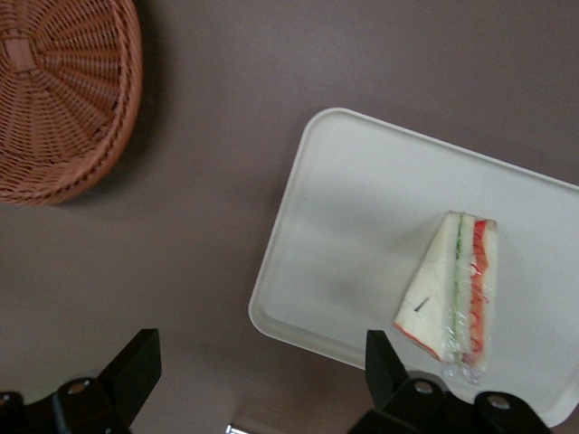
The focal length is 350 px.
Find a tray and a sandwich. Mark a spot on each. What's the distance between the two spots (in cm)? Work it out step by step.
Tray: pixel (362, 217), depth ≈ 36.7 cm
Sandwich: pixel (452, 289), depth ≈ 30.5 cm
Offset across the image ≈ 9.3 cm
Depth offset = 36.7 − 30.5 = 6.2 cm
Distance = √(offset across the image² + depth offset²) = √(9.3² + 6.2²) = 11.2 cm
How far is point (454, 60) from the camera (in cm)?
31.6
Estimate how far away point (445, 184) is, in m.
0.346
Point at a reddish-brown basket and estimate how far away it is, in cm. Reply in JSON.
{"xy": [54, 99], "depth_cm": 36.3}
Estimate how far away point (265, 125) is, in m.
0.355
